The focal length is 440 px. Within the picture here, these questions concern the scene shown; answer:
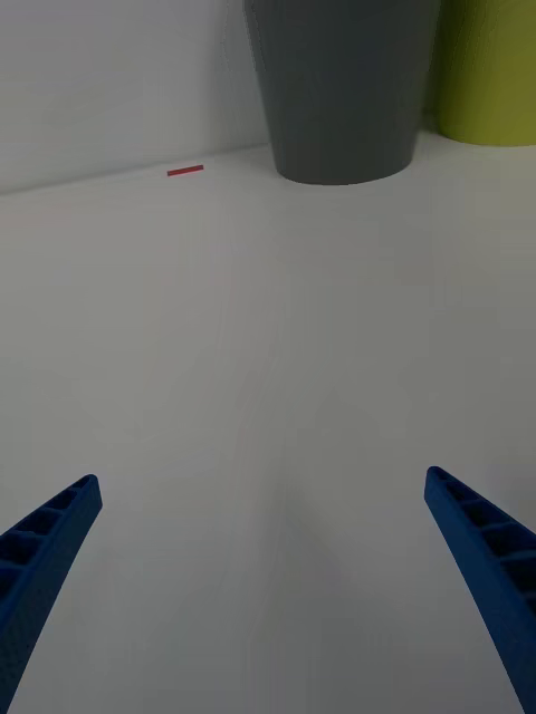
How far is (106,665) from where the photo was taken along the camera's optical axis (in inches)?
5.61

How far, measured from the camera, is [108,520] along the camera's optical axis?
0.612 feet

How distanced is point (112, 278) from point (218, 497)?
0.790ft

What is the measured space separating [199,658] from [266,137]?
595 mm

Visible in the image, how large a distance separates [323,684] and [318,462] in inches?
3.30

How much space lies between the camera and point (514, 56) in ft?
1.361

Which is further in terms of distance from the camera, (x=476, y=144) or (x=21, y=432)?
(x=476, y=144)

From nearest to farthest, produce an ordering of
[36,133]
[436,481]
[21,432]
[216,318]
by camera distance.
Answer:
[436,481], [21,432], [216,318], [36,133]

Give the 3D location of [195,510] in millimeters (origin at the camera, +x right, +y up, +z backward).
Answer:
(-30, -64, -185)

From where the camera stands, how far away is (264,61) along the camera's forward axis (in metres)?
0.411

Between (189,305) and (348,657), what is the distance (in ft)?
0.785

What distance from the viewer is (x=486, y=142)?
18.80 inches

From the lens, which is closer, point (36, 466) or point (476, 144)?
point (36, 466)

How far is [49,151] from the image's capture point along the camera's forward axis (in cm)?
54.6

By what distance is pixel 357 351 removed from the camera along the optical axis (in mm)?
255

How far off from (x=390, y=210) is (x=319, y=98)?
0.123 meters

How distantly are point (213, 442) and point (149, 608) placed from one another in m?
0.078

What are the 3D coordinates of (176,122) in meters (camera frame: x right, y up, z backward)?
(-0.113, 0.300, -0.551)

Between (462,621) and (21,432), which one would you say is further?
(21,432)

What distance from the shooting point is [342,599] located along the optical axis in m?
0.149

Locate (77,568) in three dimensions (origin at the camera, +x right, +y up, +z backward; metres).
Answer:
(-0.074, -0.082, -0.171)

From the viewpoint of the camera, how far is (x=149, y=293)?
33.7 centimetres

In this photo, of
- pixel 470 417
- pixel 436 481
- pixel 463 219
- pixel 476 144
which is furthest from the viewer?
pixel 476 144
